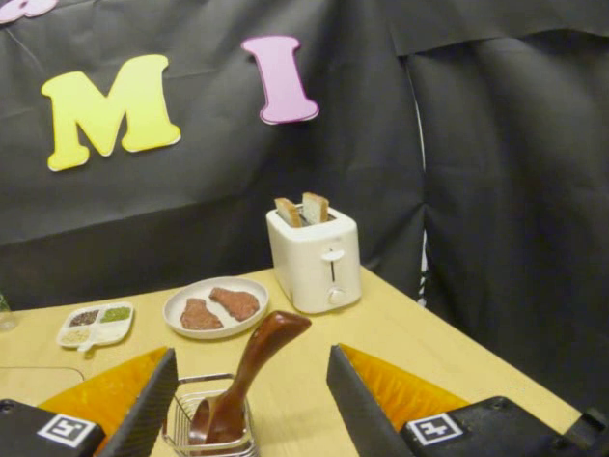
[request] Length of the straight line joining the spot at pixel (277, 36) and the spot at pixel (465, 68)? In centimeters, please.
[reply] 54.1cm
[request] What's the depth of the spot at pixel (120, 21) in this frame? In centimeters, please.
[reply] 55.8cm
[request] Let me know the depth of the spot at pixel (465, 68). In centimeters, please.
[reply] 67.8cm
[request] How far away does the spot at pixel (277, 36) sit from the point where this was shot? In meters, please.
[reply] 0.714m
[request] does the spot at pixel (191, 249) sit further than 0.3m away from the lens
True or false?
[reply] true
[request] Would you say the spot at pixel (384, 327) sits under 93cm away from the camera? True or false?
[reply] true
